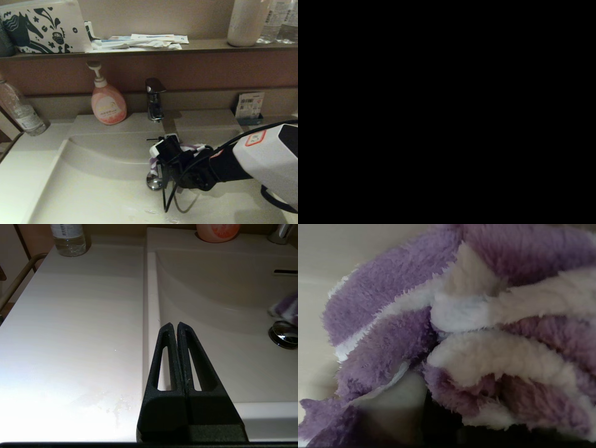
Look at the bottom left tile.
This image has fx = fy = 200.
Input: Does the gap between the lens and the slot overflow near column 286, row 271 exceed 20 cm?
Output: yes
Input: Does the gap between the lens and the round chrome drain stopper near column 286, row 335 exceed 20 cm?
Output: yes
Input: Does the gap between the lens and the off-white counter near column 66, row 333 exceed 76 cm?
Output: no
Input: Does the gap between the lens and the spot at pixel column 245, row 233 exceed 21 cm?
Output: yes
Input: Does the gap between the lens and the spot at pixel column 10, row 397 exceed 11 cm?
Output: yes
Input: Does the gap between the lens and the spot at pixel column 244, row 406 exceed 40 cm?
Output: no
